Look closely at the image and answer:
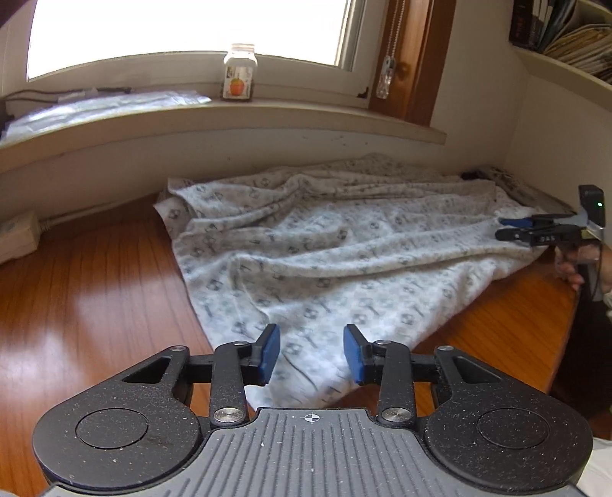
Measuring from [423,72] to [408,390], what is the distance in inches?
21.89

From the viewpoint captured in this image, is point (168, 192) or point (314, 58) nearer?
point (168, 192)

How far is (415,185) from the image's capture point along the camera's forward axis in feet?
1.416

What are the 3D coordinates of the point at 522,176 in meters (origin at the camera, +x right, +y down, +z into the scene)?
(0.771, -0.313, 0.810)

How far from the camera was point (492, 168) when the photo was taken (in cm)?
73.0

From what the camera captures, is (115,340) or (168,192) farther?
(168,192)

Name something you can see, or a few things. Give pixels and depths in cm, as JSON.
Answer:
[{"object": "jar", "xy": [239, 73], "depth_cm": 30.7}, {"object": "windowsill", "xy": [237, 115], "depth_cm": 29.3}, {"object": "wooden table", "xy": [88, 291], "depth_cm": 17.6}, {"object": "garment", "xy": [325, 260], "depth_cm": 25.1}]

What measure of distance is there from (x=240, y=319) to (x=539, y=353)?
27.0cm

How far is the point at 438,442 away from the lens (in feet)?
0.158

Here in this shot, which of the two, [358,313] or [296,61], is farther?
[296,61]

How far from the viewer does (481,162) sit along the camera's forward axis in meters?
0.744

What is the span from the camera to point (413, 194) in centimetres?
42.0

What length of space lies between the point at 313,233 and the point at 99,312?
0.661ft

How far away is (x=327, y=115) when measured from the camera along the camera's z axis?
356mm

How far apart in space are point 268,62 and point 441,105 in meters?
0.370

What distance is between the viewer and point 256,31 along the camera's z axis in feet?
1.187

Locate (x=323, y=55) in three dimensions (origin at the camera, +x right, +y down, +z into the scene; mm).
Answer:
(21, -401, 450)

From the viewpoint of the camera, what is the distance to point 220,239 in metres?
0.234
